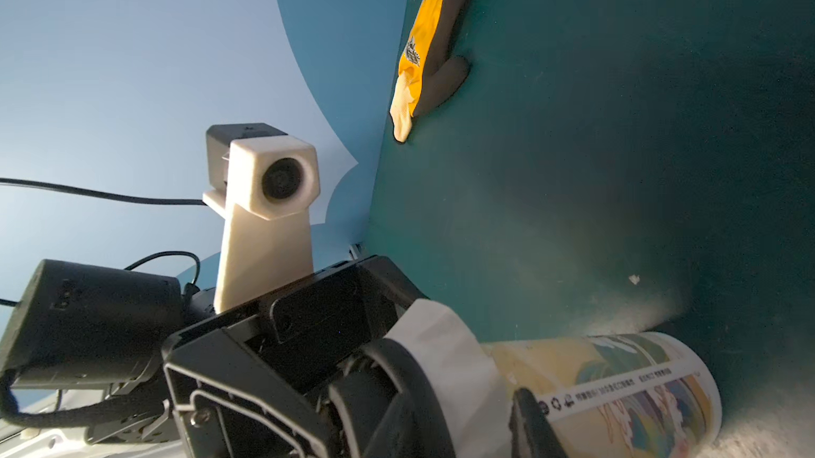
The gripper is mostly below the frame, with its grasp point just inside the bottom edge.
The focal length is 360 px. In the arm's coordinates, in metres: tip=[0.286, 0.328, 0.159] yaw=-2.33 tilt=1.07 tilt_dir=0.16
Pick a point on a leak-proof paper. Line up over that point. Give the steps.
Leak-proof paper: at (453, 355)
Where the gripper would land: (568, 399)
Offset right in the picture ≈ -0.009 m
Offset up in the picture ≈ 0.016 m
Picture right, in the arm's axes = (cos(yaw), sin(yaw)) = (cos(-2.33), sin(-2.33)) = (-0.688, -0.725)
Picture up, in the arm's axes = (-sin(yaw), cos(yaw)) = (0.725, -0.688)
Move = offset right × picture right + offset up × picture up = -0.009 × (-0.688, -0.725) + 0.016 × (0.725, -0.688) = (0.018, -0.004) m
New position = tip + move = (0.286, 0.328) + (0.018, -0.004) = (0.304, 0.324) m
Length of the move = √(0.018² + (-0.004)²) = 0.018 m
Already lined up (within 0.02 m)? 0.018 < 0.02, so yes
